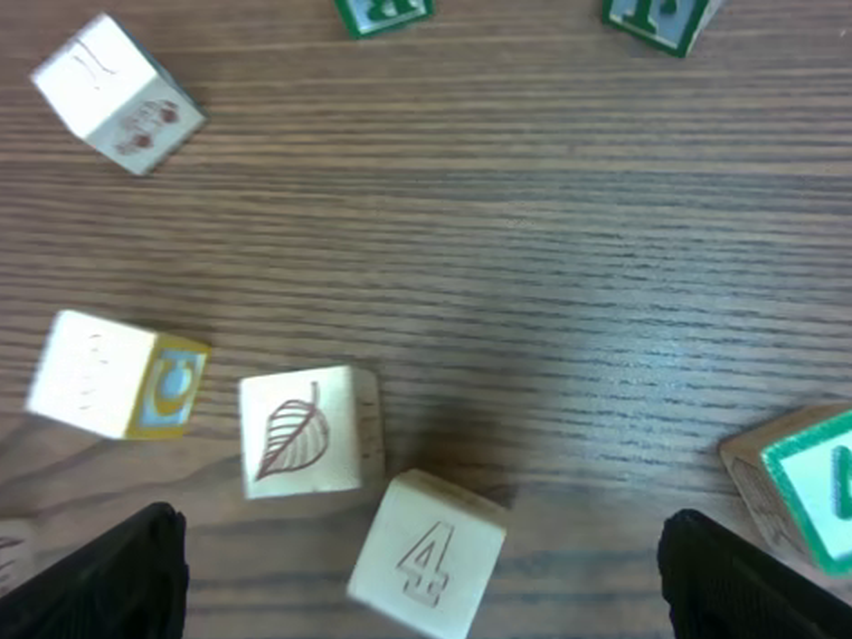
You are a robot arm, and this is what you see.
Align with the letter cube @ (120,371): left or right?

left

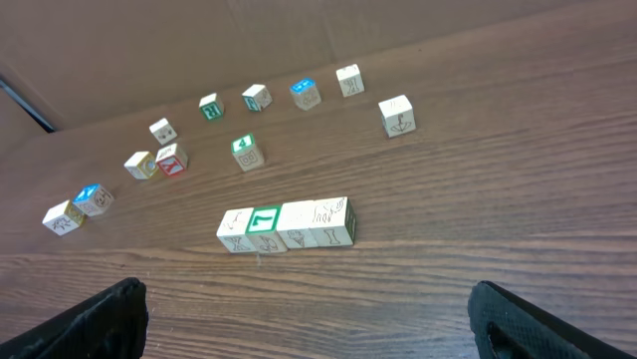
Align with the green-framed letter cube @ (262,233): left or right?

left

